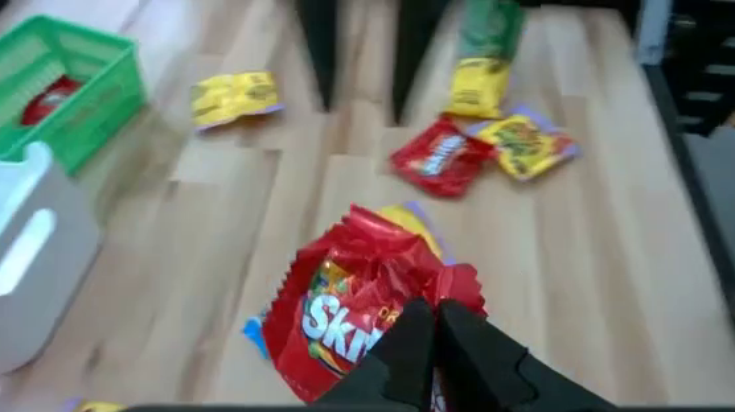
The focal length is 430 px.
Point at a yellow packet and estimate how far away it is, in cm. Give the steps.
Location: (481, 73)
Endpoints: (452, 81), (505, 92)
Span in the image = sqrt((505 - 452)^2 + (92 - 81)^2) = 54 px
True span ≈ 5.4 cm
Distance from the camera = focal length * true span / span in the image = 430 * 5.4 / 54 = 43.0 cm
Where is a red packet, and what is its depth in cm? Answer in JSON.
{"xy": [438, 163], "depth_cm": 36.6}
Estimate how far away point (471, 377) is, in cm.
7.4
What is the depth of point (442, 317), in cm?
9.4
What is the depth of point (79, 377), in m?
0.275
